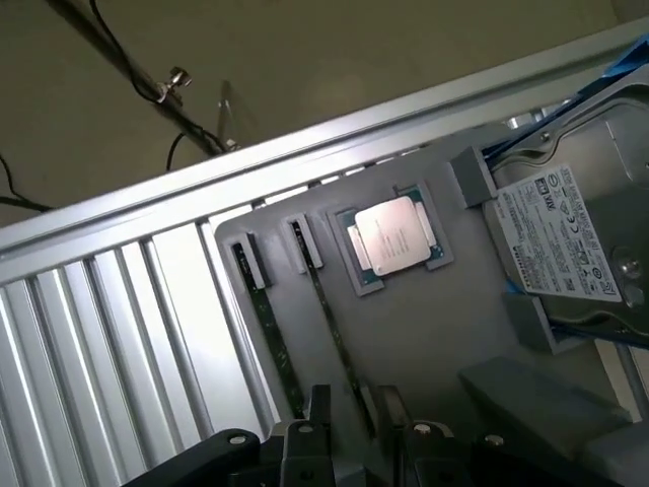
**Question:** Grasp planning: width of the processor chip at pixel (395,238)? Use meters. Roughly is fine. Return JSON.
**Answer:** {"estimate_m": 0.04}

